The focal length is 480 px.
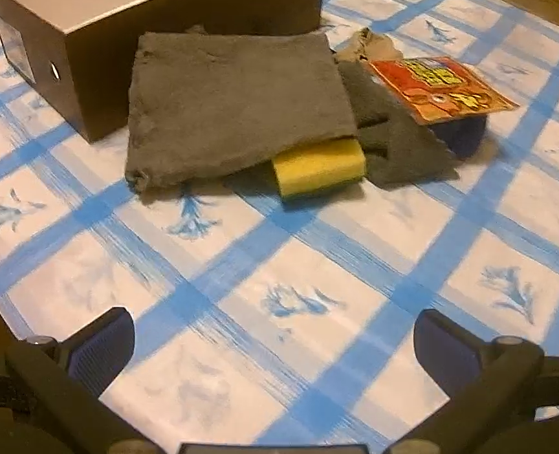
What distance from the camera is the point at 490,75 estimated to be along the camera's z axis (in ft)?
1.77

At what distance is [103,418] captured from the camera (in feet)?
0.22

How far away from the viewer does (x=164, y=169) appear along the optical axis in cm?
37.5

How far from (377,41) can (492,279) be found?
0.32 metres

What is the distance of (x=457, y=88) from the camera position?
419 mm

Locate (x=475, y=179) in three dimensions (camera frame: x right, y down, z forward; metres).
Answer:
(0.181, -0.042, 0.420)

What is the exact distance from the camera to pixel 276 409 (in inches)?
11.19

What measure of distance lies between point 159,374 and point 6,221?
0.20 metres

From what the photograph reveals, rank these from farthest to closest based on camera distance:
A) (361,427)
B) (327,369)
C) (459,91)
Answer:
(459,91), (327,369), (361,427)

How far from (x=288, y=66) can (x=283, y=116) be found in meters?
0.06

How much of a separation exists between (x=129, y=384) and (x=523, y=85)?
54.6cm

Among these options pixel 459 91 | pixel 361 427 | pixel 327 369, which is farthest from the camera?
pixel 459 91

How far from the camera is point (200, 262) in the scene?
35.3 cm

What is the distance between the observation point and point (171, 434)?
0.27 meters

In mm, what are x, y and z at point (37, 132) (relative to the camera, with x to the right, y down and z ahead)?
(-246, -93, 440)

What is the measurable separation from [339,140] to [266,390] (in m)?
0.20

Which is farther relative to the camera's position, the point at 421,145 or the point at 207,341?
the point at 421,145

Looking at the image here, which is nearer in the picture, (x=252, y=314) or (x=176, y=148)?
(x=252, y=314)

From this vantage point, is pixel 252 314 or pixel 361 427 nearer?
pixel 361 427

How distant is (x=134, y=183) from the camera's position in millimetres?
390

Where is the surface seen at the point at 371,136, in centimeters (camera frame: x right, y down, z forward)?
(8.1, -7.9, 41.4)

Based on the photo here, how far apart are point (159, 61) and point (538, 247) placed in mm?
363

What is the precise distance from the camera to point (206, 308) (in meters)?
0.33
